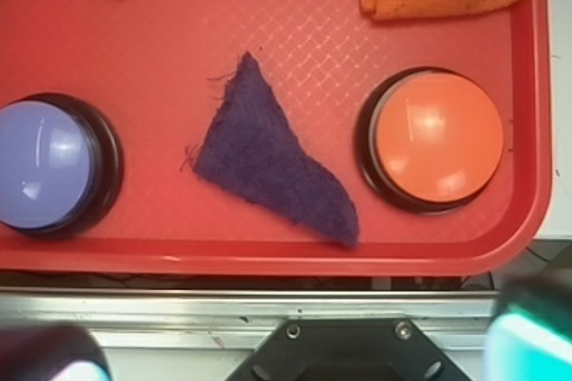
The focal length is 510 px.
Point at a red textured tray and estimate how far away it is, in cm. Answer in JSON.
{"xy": [145, 60], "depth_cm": 29.9}
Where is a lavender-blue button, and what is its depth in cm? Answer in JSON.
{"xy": [40, 164], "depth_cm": 26.4}
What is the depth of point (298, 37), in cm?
30.0
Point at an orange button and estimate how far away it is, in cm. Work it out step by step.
Location: (435, 139)
Edge pixels: (433, 70), (433, 210)
Size in the image = 210 - 70 = 140 px
True size: about 7.5 cm
Distance from the camera = focal length * true size / size in the image = 510 * 7.5 / 140 = 27.3 cm
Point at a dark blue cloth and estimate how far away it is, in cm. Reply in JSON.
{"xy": [275, 158], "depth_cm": 28.3}
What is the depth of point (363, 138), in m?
0.284
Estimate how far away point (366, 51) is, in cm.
30.1
